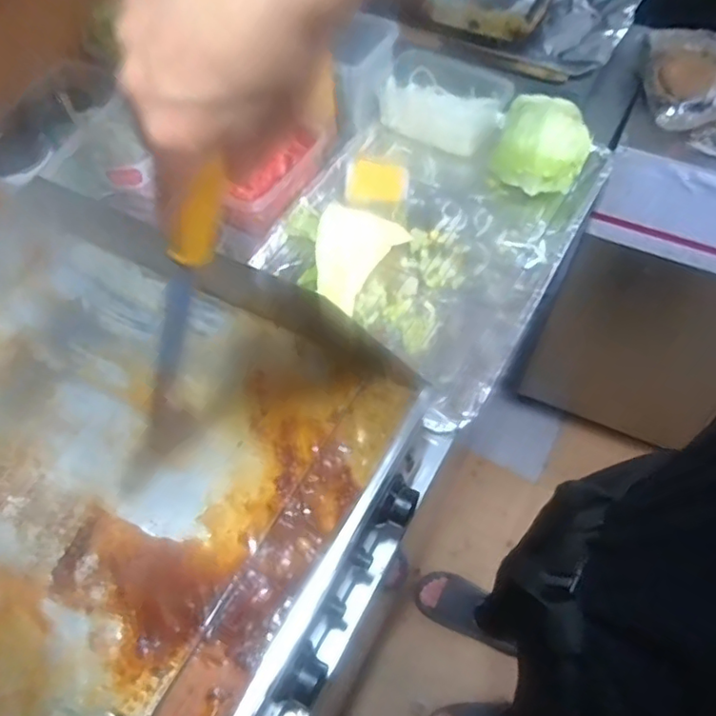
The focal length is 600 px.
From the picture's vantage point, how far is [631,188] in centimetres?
101.4

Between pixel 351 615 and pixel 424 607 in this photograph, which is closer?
pixel 351 615

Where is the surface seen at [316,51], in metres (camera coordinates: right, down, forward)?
(-0.017, -0.122, 0.253)

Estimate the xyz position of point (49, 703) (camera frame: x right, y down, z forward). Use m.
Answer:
(-0.236, 0.264, 0.437)

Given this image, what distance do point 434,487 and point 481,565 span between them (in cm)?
21.3

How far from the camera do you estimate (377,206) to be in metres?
0.957

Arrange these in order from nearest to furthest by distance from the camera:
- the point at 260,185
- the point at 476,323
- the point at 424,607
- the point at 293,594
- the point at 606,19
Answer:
1. the point at 293,594
2. the point at 476,323
3. the point at 260,185
4. the point at 606,19
5. the point at 424,607

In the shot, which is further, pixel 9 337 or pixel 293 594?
pixel 9 337

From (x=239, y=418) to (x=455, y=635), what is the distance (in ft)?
3.046

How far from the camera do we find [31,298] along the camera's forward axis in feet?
2.179

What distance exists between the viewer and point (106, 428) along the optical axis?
0.567 metres

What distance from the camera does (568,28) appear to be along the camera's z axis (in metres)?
1.065

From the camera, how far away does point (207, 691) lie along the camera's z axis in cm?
44.4

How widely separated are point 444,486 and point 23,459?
105.8 centimetres

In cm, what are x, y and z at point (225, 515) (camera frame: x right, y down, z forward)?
(-11.7, 14.0, 51.9)

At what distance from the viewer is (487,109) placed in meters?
0.996

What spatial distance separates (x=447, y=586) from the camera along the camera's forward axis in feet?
4.236

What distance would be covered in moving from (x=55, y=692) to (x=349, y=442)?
0.312m

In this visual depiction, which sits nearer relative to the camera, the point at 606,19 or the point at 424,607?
the point at 606,19

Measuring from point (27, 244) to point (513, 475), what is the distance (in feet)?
3.929

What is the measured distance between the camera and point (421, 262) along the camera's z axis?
86.8 centimetres

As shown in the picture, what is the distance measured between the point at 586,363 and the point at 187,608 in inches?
46.47

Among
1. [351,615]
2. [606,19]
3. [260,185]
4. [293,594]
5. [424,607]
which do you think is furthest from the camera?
[424,607]
